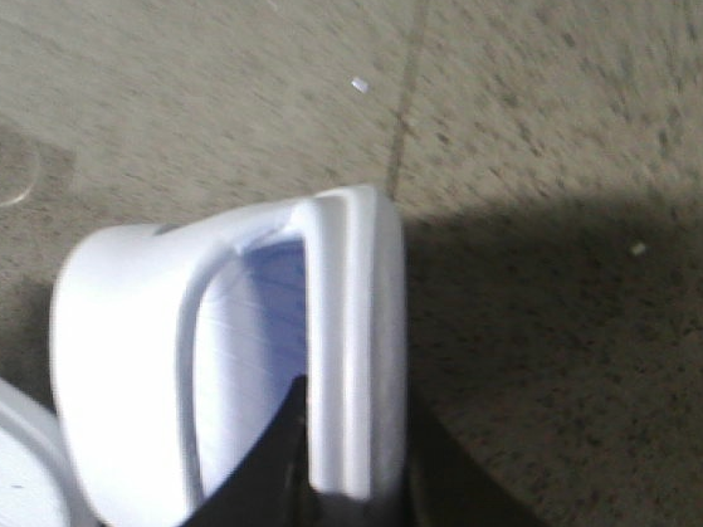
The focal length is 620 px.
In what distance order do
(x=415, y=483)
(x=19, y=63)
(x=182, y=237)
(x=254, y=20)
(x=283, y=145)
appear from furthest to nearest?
(x=19, y=63), (x=254, y=20), (x=283, y=145), (x=182, y=237), (x=415, y=483)

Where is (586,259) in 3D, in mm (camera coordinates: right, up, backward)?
(69, 1, -185)

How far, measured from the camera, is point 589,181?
7.47 inches

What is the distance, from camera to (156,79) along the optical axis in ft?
1.22

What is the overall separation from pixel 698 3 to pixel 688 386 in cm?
10.9

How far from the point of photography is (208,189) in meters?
0.31

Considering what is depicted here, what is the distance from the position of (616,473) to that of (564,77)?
0.396 ft

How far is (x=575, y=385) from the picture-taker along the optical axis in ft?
0.59

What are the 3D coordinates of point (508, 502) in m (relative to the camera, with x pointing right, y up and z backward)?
(0.018, -0.028, -0.073)

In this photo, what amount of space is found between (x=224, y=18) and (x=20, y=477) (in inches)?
9.70

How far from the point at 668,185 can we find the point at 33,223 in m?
0.41

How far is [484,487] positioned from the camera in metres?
0.08

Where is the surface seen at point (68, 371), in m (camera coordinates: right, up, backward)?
(-0.079, -0.030, -0.173)

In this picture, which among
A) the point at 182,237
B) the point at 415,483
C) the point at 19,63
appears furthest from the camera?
the point at 19,63

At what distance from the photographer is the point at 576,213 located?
0.19 m

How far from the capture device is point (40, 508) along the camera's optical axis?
0.858ft

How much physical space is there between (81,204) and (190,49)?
4.92 inches

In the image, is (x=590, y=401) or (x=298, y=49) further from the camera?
(x=298, y=49)

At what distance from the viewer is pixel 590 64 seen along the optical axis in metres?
0.20

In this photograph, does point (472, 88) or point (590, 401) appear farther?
point (472, 88)

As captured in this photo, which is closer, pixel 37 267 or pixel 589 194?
pixel 589 194

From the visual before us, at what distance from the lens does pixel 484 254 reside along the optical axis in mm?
206

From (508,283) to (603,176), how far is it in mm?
42
